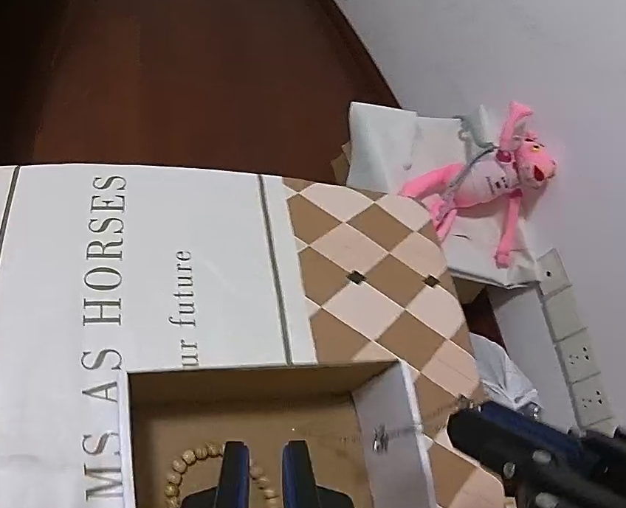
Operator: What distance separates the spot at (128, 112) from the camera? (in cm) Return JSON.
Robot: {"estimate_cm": 103.9}
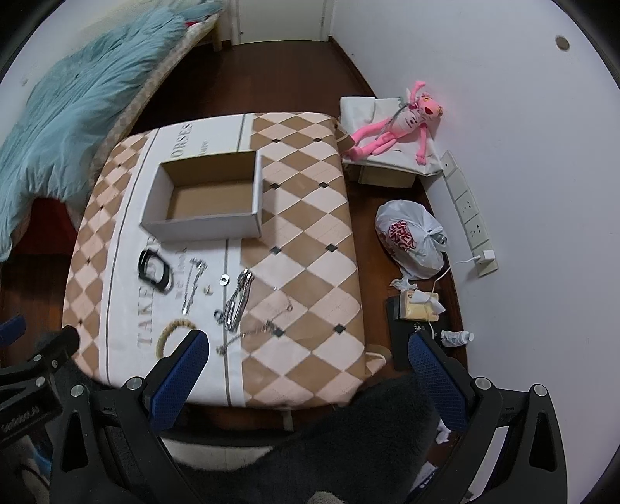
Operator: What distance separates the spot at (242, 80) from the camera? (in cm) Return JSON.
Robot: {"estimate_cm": 123.1}
